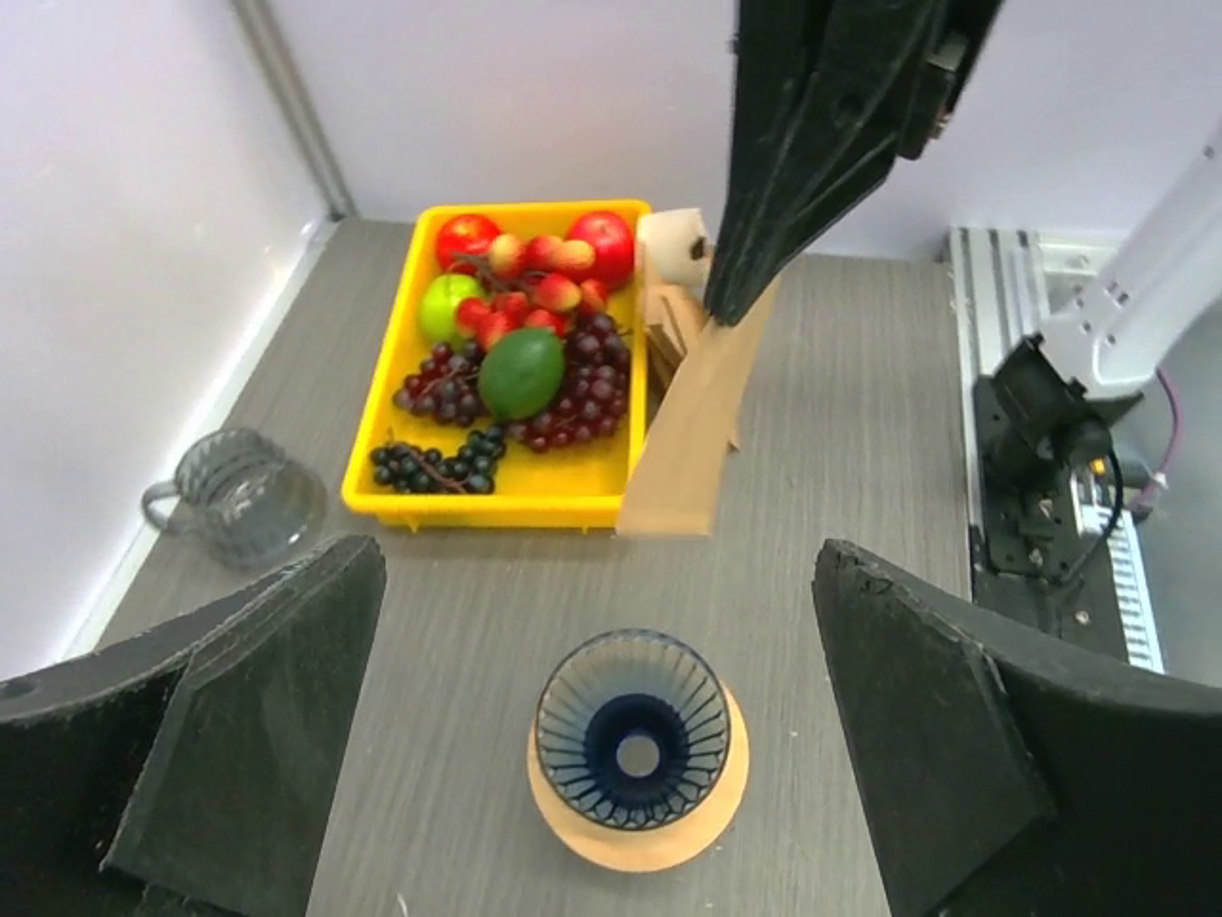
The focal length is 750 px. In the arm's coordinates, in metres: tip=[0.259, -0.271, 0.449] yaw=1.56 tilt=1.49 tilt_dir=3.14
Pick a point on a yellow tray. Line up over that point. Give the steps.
Yellow tray: at (562, 505)
Spot straight below the gripper: (662, 807)
Offset right in the picture ~ -0.073 m
Offset up in the picture ~ 0.242 m
Picture right, in the arm's axes = (cos(yaw), sin(yaw)) = (cos(1.56), sin(1.56)) = (0.011, 1.000)
Picture up, in the arm's axes = (-sin(yaw), cos(yaw)) = (-1.000, 0.011)
Move = offset right * picture right + offset up * picture up = -0.073 * (0.011, 1.000) + 0.242 * (-1.000, 0.011) = (-0.243, -0.070) m
New position = tip + move = (0.259, -0.271) + (-0.243, -0.070) = (0.016, -0.341) m
Length of the move = sqrt((-0.243)**2 + (-0.070)**2) = 0.253 m
Lined up to begin with (within 0.02 m)? 0.253 >= 0.02, so no
